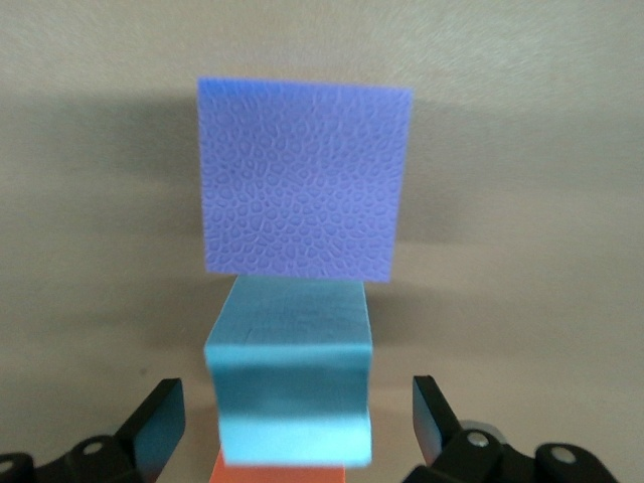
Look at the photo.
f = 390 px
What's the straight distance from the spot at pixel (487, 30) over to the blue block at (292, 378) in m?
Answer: Approximately 0.155 metres.
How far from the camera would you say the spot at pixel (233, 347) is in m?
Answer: Approximately 0.134 metres.
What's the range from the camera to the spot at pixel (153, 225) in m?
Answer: Approximately 0.187 metres.
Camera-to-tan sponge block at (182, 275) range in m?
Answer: Not in frame.
